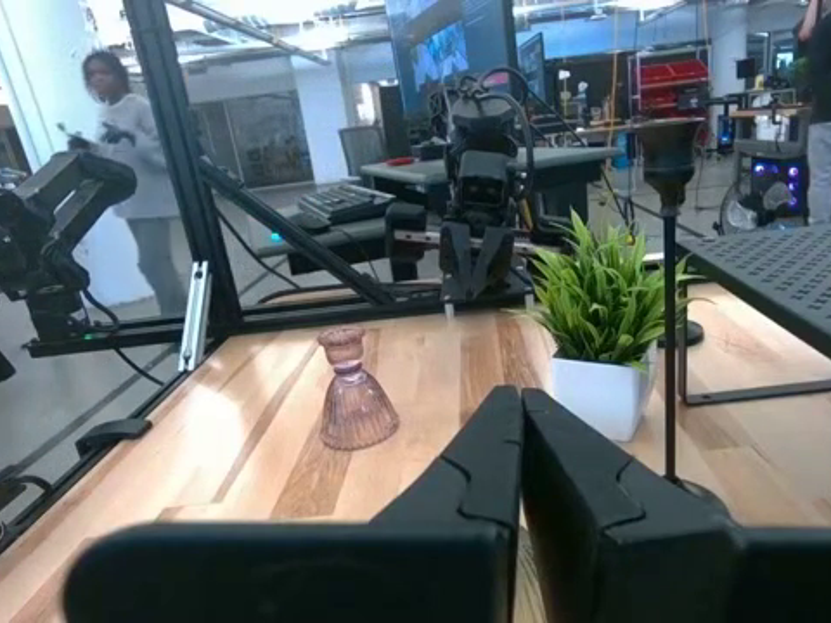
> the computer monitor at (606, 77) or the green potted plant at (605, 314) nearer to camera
The green potted plant.
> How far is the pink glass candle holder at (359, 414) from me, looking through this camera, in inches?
Approx. 17.9 in.
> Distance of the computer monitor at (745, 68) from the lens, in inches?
Approx. 137.9 in.
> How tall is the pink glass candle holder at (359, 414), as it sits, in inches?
Approx. 3.3 in.
